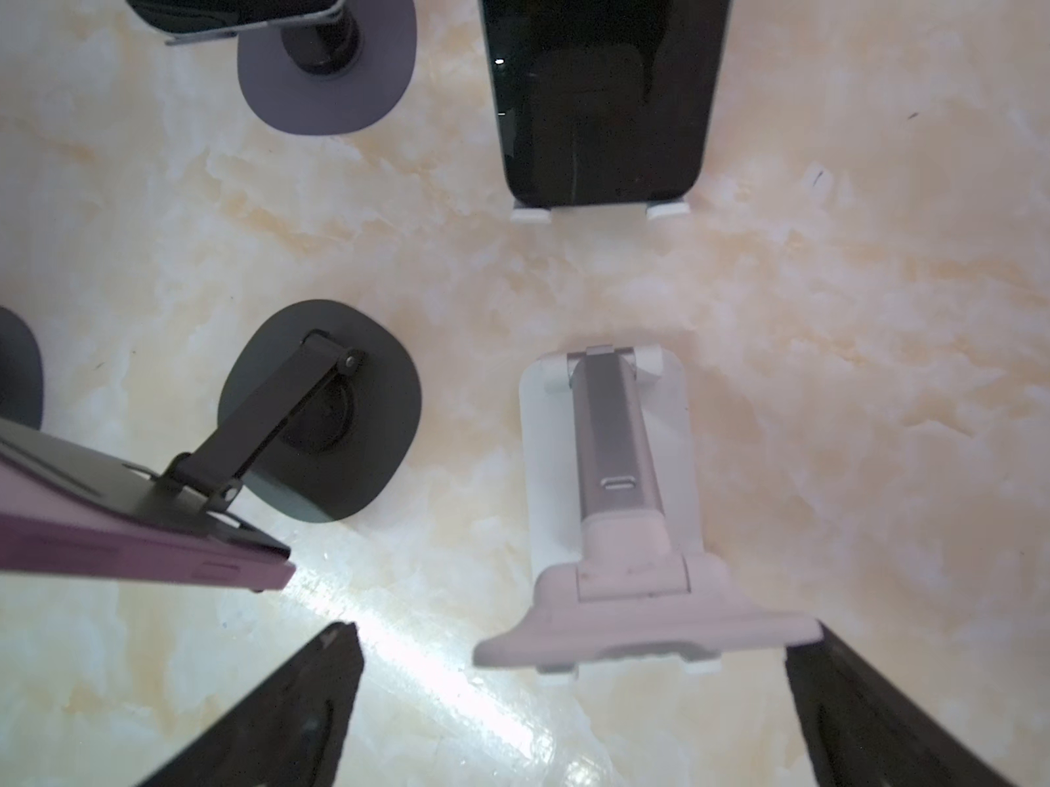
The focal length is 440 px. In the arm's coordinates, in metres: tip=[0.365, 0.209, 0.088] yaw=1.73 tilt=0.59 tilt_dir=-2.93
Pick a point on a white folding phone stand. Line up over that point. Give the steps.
White folding phone stand: pixel (632, 588)
Where the gripper would land: (570, 647)
Error right in the image ≈ 0.014 m
Error up in the image ≈ 0.011 m
Image right, in the arm's axes = (cos(yaw), sin(yaw)) = (cos(1.73), sin(1.73)) = (-0.159, 0.987)
Image up, in the arm's axes = (-sin(yaw), cos(yaw)) = (-0.987, -0.159)
Move = error right × image right + error up × image up = 0.014 × (-0.159, 0.987) + 0.011 × (-0.987, -0.159) = (-0.013, 0.012) m
Goal = tip + move = (0.365, 0.209) + (-0.013, 0.012) = (0.352, 0.221) m
Length of the move = √((-0.013)² + 0.012²) = 0.018 m
Lined up before the move (within 0.02 m)? 0.018 < 0.02, so yes
